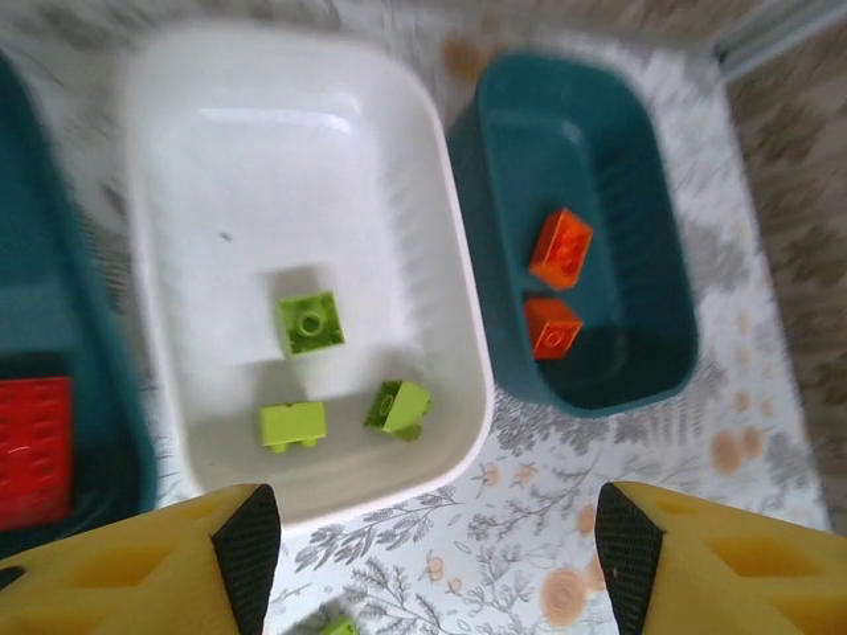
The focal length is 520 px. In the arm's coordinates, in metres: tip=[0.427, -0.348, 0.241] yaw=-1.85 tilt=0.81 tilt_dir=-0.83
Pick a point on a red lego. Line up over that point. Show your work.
Red lego: pixel (33, 404)
Where the gripper would land: (245, 459)
Gap right in the image ≈ -0.094 m
Gap up in the image ≈ 0.028 m
Image right, in the arm's axes = (cos(yaw), sin(yaw)) = (cos(-1.85), sin(-1.85)) = (-0.276, -0.961)
Image up, in the arm's axes = (-sin(yaw), cos(yaw)) = (0.961, -0.276)
Move = gap right · image right + gap up · image up = -0.094 · (-0.276, -0.961) + 0.028 · (0.961, -0.276) = (0.053, 0.083) m
Target = tip + move = (0.427, -0.348) + (0.053, 0.083) = (0.480, -0.265) m
Length of the move = √(0.053² + 0.083²) = 0.098 m
Lined up to begin with (within 0.02 m)? 0.098 ≥ 0.02, so no
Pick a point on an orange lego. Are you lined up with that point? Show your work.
Orange lego: pixel (560, 252)
Where the gripper would land: (245, 459)
Gap right in the image ≈ 0.211 m
Gap up in the image ≈ 0.143 m
Image right, in the arm's axes = (cos(yaw), sin(yaw)) = (cos(-1.85), sin(-1.85)) = (-0.276, -0.961)
Image up, in the arm's axes = (-sin(yaw), cos(yaw)) = (0.961, -0.276)
Move = gap right · image right + gap up · image up = 0.211 · (-0.276, -0.961) + 0.143 · (0.961, -0.276) = (0.079, -0.242) m
Target = tip + move = (0.427, -0.348) + (0.079, -0.242) = (0.506, -0.590) m
Length of the move = √(0.079² + (-0.242)²) = 0.255 m
Lined up (within 0.02 m)? 0.255 ≥ 0.02, so no
